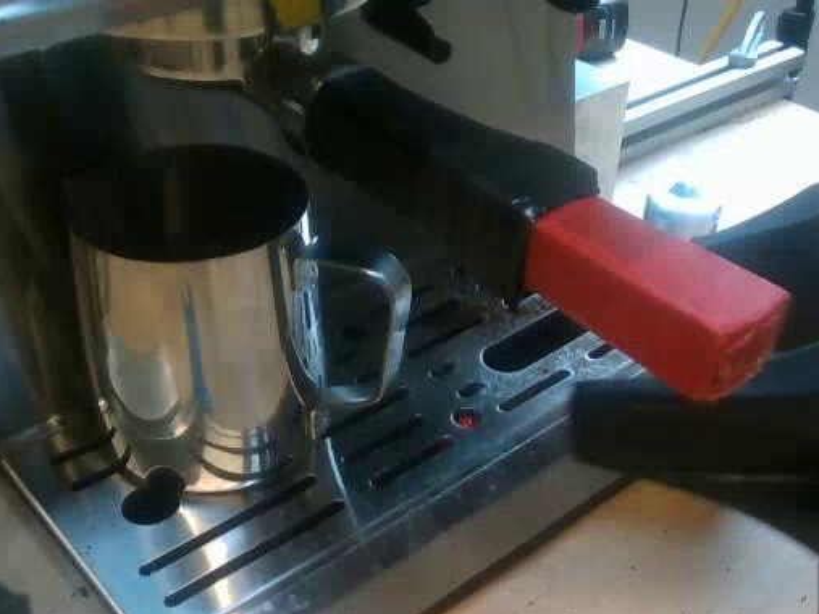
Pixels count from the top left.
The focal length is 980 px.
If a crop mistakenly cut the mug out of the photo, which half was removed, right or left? left
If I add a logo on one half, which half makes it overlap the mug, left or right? left
